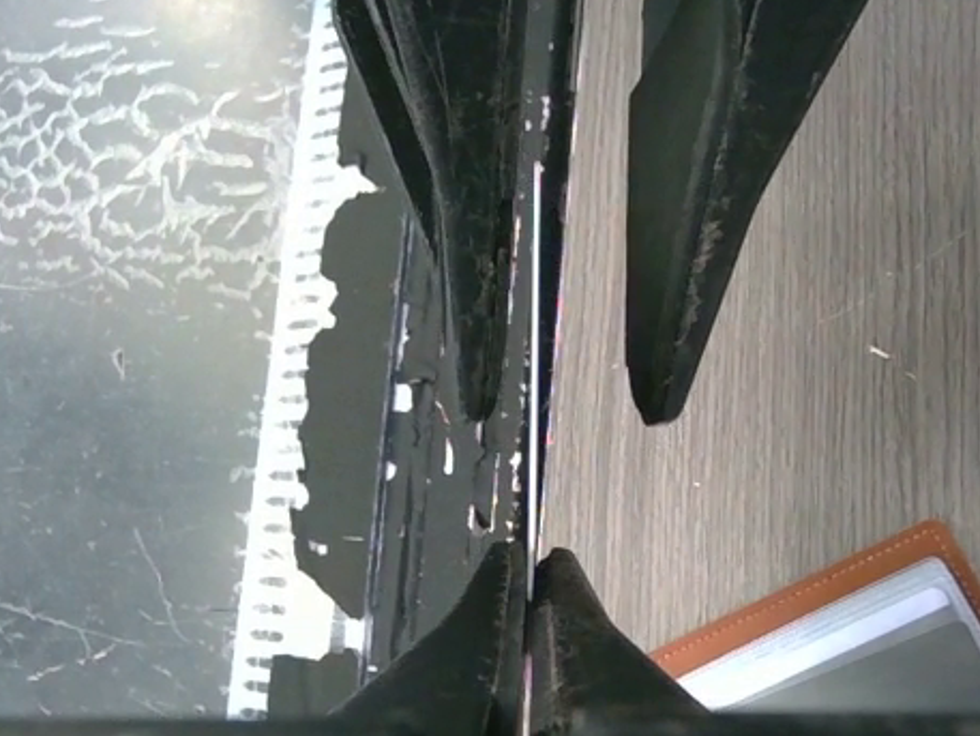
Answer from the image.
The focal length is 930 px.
Straight-line range from the fingertips to the brown card holder seen at (x=925, y=541): 0.168 m.
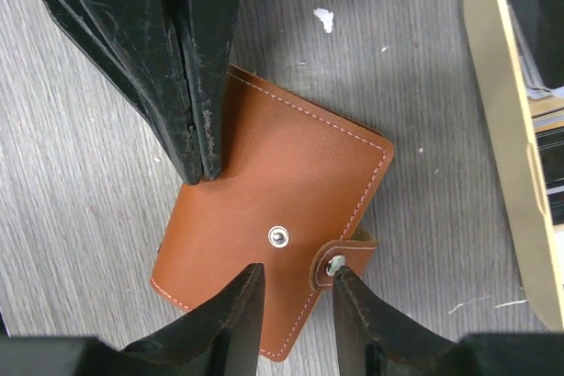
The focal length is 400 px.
Straight-line range from the fingertips to the card holder seen at (x=275, y=215): 0.025 m.
